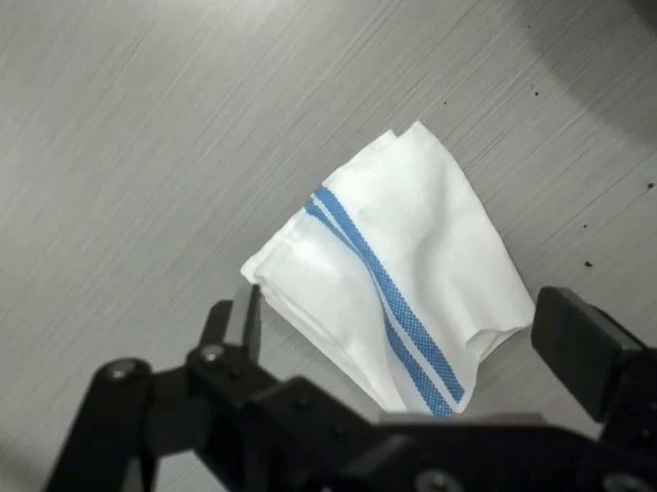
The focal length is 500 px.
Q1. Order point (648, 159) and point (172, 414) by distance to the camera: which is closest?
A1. Closer: point (172, 414)

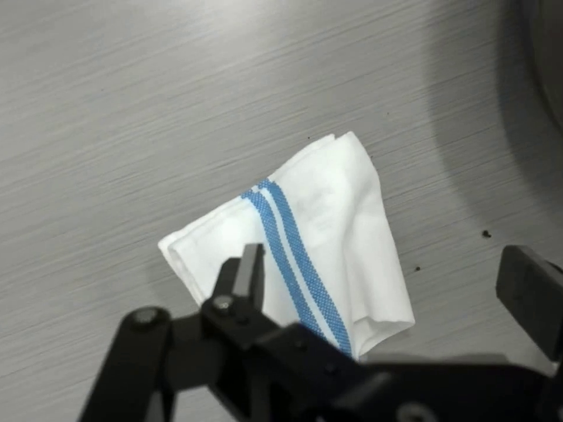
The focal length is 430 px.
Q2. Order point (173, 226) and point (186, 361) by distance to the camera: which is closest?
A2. Closer: point (186, 361)

